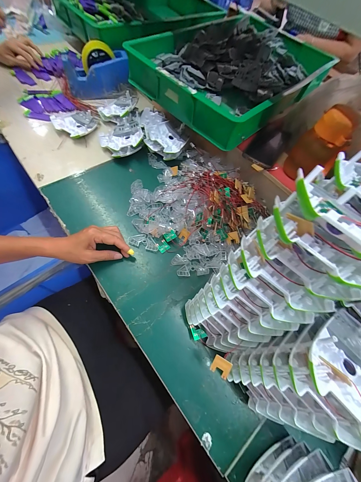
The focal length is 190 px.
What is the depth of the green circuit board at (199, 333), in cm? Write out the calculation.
Endpoints: (192, 325), (198, 340)
Real size ≈ 3.0 cm
Apparent size = √((198 − 192)² + (340 − 325)²) = 16 px
Depth = focal length × real size / apparent size = 190 × 3.0 / 16 = 35.6 cm
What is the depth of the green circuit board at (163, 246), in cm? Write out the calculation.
Endpoints: (161, 240), (169, 249)
Real size ≈ 2.7 cm
Apparent size = √((169 − 161)² + (249 − 240)²) = 12 px
Depth = focal length × real size / apparent size = 190 × 2.7 / 12 = 42.8 cm
